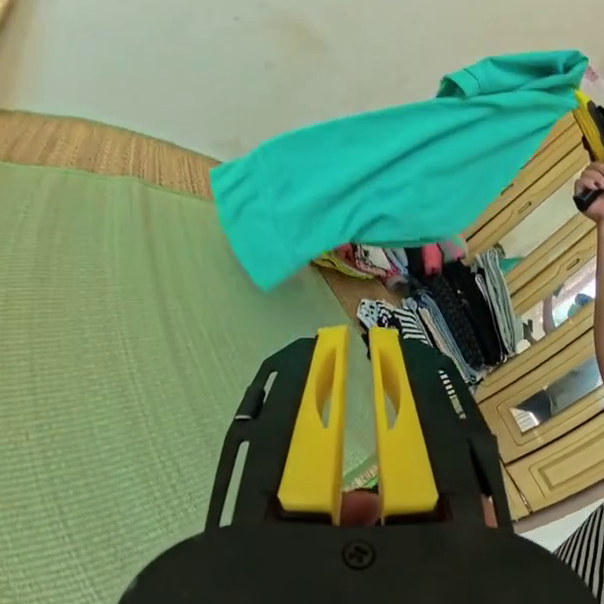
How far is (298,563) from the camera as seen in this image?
4.0cm

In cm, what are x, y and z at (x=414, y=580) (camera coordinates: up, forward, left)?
(-5.1, 3.3, -1.8)

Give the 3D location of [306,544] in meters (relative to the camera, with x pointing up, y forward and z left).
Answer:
(-0.047, 0.044, 0.002)

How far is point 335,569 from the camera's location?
0.125 ft

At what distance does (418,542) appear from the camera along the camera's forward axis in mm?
39

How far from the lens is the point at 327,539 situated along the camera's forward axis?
0.044 metres

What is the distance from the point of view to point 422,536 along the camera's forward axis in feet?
0.132

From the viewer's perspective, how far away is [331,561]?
0.130 ft

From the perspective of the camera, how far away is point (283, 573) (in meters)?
0.039

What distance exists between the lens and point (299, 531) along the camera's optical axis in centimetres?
4.6

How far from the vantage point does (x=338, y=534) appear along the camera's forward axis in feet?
0.146
